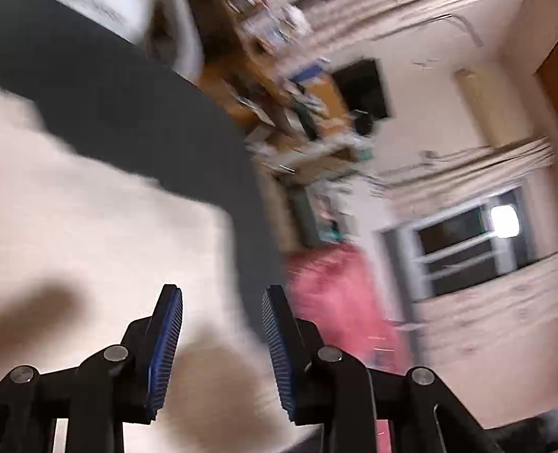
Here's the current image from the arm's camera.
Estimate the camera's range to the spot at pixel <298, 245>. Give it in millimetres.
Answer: The spot at pixel <298, 245> sits about 2797 millimetres away.
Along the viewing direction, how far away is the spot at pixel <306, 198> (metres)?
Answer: About 2.800 metres.
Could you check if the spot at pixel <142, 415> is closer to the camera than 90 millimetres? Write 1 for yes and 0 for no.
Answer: 1
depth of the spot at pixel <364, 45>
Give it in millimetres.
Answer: It's roughly 1878 millimetres from the lens.
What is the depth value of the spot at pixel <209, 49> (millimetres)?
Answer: Roughly 1178 millimetres from the viewpoint.
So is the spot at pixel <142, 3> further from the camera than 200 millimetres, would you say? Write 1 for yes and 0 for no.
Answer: 1
